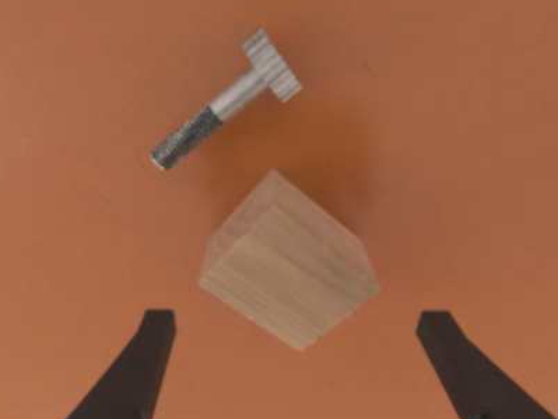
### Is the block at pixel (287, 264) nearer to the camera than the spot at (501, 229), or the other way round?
the block at pixel (287, 264)

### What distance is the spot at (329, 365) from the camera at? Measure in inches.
6.4 in

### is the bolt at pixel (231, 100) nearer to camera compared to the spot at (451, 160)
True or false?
true

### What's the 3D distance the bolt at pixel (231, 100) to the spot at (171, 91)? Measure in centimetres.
2.4 cm

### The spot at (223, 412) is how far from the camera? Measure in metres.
0.176 m

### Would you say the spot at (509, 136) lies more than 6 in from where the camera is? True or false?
false

